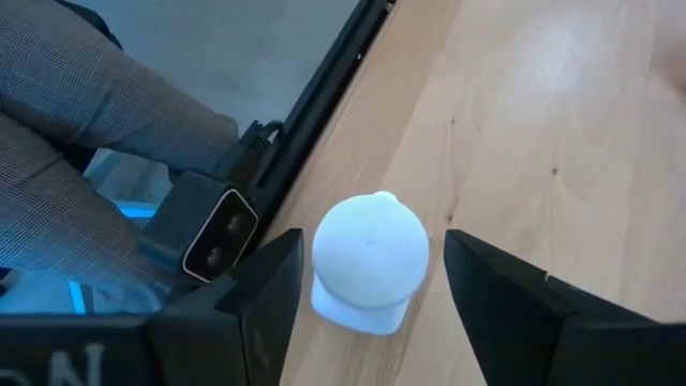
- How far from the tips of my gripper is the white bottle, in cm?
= 0.9
